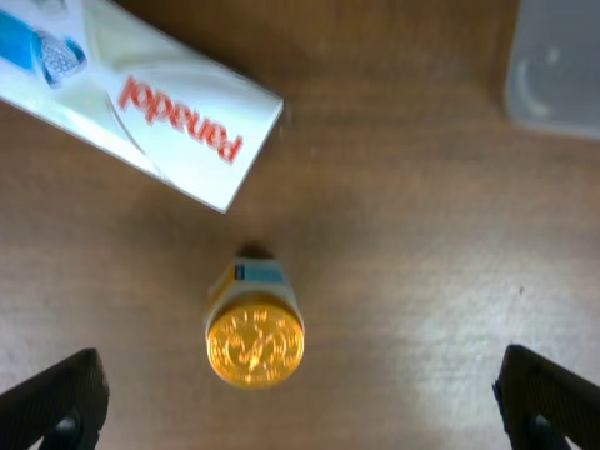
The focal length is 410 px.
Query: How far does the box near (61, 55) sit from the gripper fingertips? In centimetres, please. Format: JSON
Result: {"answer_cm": 13.8}
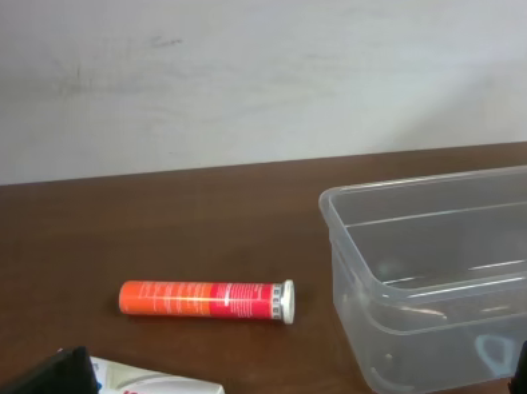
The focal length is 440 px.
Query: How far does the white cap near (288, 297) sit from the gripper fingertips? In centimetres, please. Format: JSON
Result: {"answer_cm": 24.2}
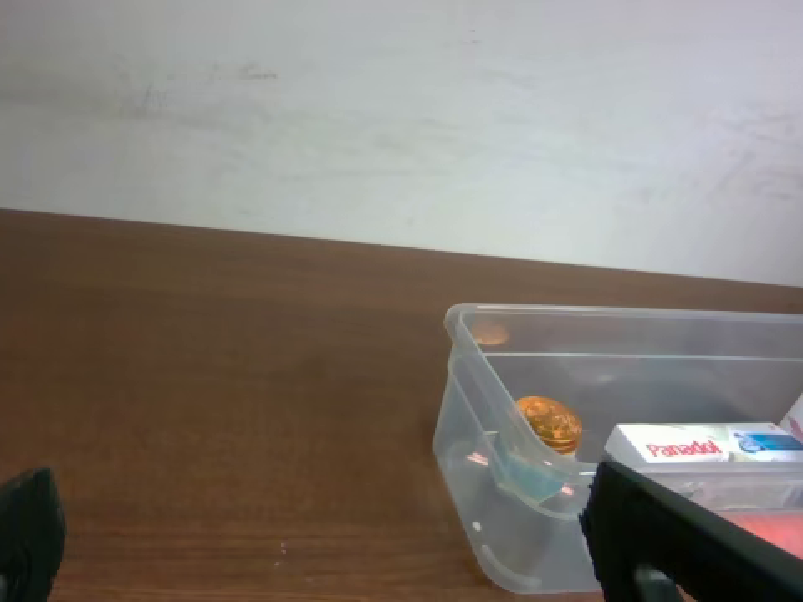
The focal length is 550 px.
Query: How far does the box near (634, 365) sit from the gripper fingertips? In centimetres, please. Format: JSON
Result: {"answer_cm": 34.4}
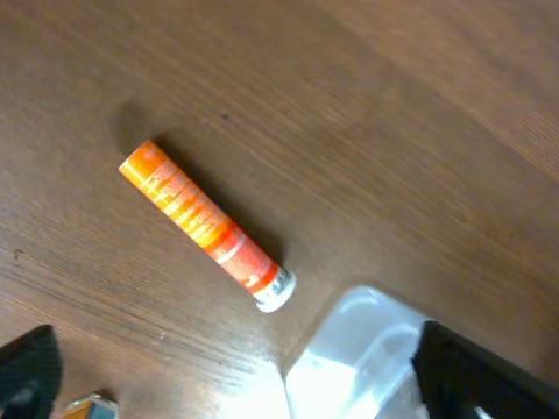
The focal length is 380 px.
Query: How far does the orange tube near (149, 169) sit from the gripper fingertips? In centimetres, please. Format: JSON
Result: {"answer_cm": 16.0}
